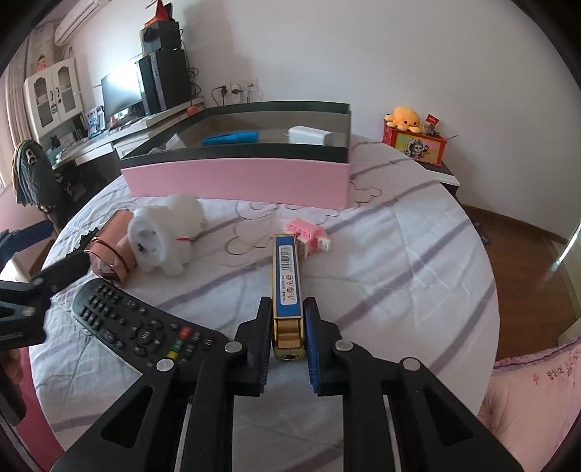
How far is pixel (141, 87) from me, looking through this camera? 778 millimetres.
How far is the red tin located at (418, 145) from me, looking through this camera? 912 millimetres.
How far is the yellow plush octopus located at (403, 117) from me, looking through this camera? 852 millimetres.
